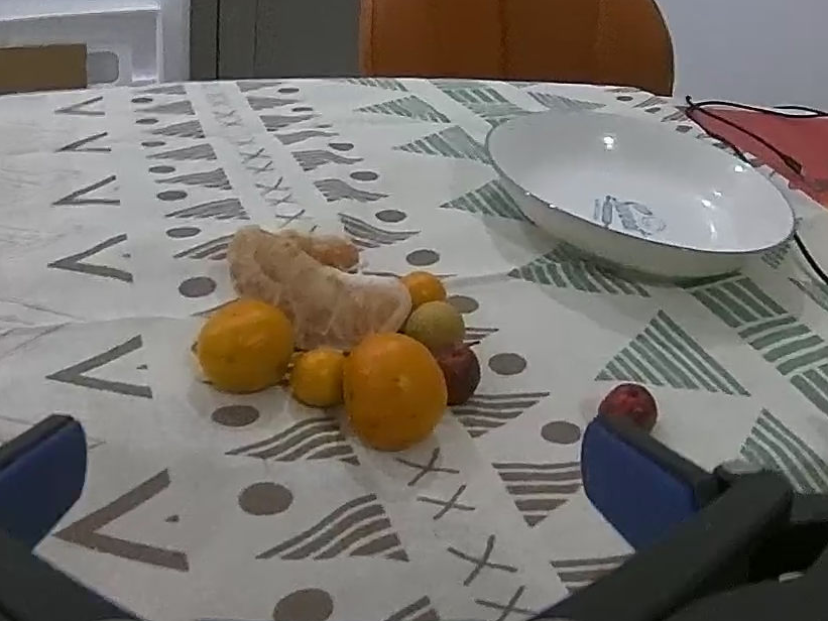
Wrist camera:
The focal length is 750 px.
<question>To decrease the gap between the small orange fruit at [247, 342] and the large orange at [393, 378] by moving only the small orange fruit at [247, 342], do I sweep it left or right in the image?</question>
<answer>Right</answer>
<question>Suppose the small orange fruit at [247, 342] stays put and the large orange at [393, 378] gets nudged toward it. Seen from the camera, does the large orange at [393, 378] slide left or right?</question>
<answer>Left</answer>
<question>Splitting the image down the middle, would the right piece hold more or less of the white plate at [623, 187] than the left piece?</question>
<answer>More</answer>
